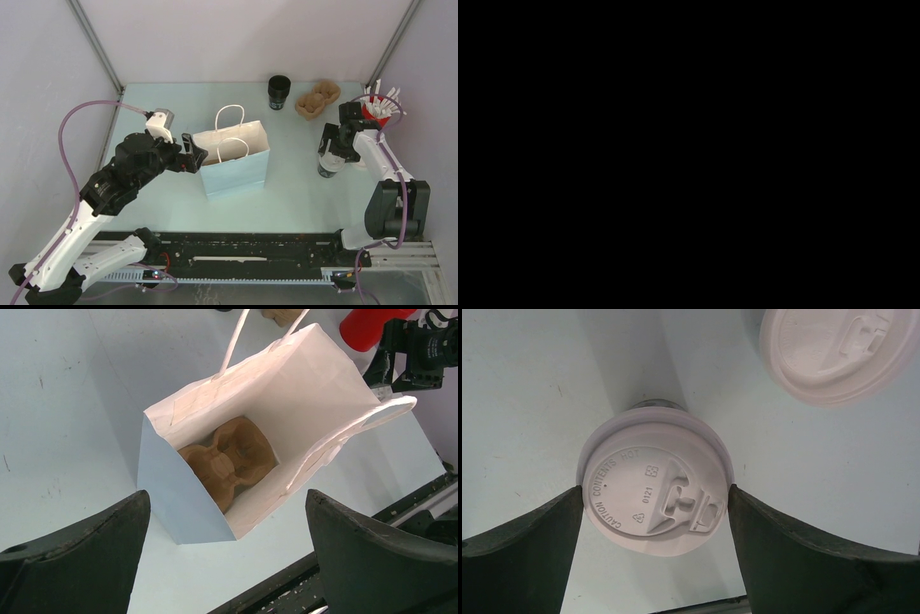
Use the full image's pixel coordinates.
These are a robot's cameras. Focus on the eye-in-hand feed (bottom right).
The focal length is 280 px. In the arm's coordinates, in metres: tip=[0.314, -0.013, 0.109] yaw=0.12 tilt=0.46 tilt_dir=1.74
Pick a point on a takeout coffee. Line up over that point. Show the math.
Takeout coffee: pixel (656, 483)
Where the gripper would land: (654, 492)
Offset right in the image: about 0.001 m
Offset up in the image: about 0.008 m
Image right, in the arm's axes = (cos(yaw), sin(yaw)) = (cos(0.12), sin(0.12)) = (0.993, 0.120)
Image up, in the arm's axes = (-sin(yaw), cos(yaw)) = (-0.120, 0.993)
Move = offset right * image right + offset up * image up = 0.001 * (0.993, 0.120) + 0.008 * (-0.120, 0.993) = (0.000, 0.008) m
Goal = tip + move = (0.314, -0.013) + (0.000, 0.008) = (0.314, -0.005) m
Distance to move = sqrt(0.000^2 + 0.008^2) = 0.008 m
Lined up to begin with (within 0.02 m)? 0.008 < 0.02, so yes
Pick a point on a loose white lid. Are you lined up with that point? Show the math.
Loose white lid: pixel (837, 350)
Where the gripper would land: (654, 492)
Offset right in the image: about 0.123 m
Offset up in the image: about 0.070 m
Image right, in the arm's axes = (cos(yaw), sin(yaw)) = (cos(0.12), sin(0.12)) = (0.993, 0.120)
Image up, in the arm's axes = (-sin(yaw), cos(yaw)) = (-0.120, 0.993)
Move = offset right * image right + offset up * image up = 0.123 * (0.993, 0.120) + 0.070 * (-0.120, 0.993) = (0.114, 0.084) m
Goal = tip + move = (0.314, -0.013) + (0.114, 0.084) = (0.428, 0.071) m
Distance to move = sqrt(0.114^2 + 0.084^2) = 0.142 m
Lined up (within 0.02 m)? 0.142 >= 0.02, so no
